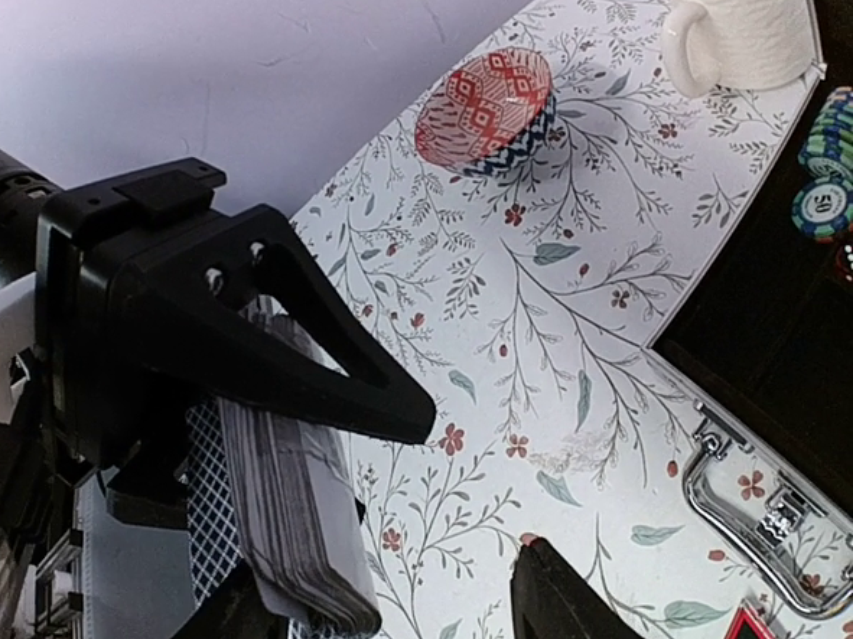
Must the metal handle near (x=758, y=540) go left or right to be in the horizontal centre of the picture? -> Left
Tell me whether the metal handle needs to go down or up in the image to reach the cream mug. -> Up
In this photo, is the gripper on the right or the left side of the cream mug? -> Left
